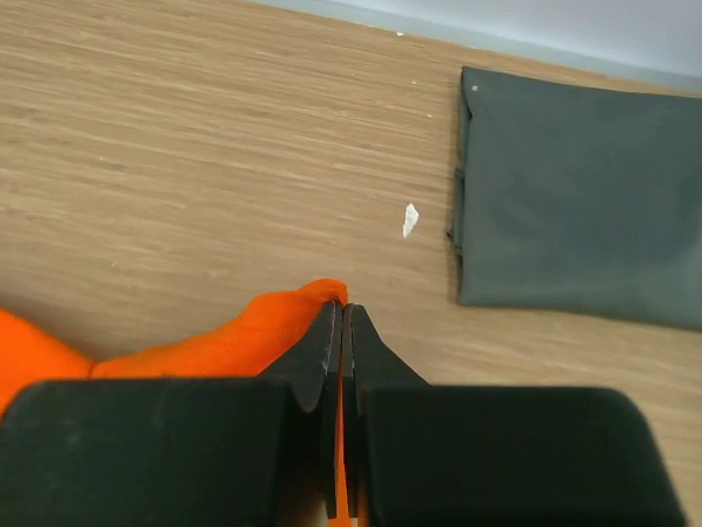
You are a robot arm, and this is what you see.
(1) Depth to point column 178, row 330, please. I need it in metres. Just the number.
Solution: 0.306
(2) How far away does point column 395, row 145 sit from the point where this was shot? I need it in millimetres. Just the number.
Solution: 373
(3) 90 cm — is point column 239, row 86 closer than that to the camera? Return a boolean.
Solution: True
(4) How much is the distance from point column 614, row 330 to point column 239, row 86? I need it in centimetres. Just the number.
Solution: 35.1
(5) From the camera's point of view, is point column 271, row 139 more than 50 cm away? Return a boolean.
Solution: False
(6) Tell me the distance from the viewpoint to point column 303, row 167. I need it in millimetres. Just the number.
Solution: 358
